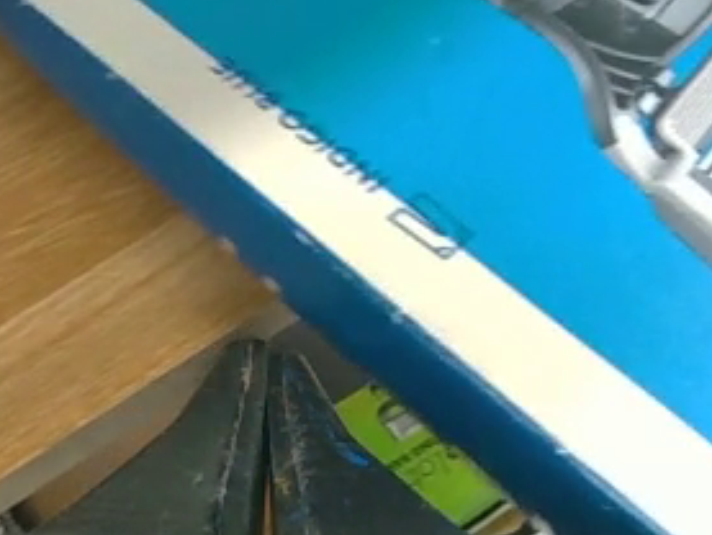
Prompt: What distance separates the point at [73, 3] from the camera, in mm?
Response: I'd estimate 150mm.

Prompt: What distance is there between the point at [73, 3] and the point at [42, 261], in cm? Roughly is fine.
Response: Straight line: 4cm.

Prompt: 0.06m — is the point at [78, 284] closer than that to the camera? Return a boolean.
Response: False

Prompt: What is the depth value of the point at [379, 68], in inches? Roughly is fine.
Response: Maybe 5in.

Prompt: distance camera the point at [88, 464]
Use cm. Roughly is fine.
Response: Approximately 16cm.

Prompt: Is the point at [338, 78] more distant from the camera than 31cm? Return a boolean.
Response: False

